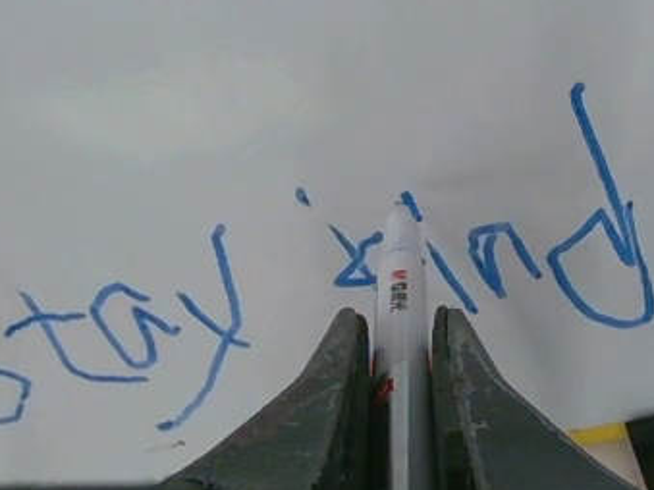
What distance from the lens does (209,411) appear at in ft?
0.886

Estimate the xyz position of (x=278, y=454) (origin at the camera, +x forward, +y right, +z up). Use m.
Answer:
(0.087, -0.005, -0.021)

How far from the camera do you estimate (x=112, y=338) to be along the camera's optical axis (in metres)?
0.263

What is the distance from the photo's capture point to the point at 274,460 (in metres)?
0.086

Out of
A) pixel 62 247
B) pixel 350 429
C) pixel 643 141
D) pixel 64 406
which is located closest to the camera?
pixel 350 429

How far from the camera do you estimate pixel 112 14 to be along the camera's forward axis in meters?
0.207

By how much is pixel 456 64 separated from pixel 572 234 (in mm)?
54

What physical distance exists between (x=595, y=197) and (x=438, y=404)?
0.120 metres

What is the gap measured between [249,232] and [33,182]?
0.199ft

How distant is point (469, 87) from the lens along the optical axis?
0.644 ft

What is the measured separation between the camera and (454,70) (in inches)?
7.67

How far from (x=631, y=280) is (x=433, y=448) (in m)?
0.130

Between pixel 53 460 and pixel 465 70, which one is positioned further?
pixel 53 460

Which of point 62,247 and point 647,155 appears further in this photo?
point 62,247

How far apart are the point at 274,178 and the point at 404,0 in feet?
0.193

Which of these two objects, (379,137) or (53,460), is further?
(53,460)

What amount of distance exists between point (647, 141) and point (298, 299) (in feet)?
0.344

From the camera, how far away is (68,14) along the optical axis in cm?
20.9

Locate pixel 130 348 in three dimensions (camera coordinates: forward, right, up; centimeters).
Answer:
(26.3, -5.8, -3.1)

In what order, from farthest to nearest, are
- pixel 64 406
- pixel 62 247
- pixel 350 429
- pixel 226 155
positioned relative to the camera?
pixel 64 406 > pixel 62 247 > pixel 226 155 > pixel 350 429

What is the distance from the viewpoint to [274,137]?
215 millimetres

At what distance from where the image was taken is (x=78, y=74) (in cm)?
21.7

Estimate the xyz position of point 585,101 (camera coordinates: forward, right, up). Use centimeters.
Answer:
(19.1, 6.2, 3.4)
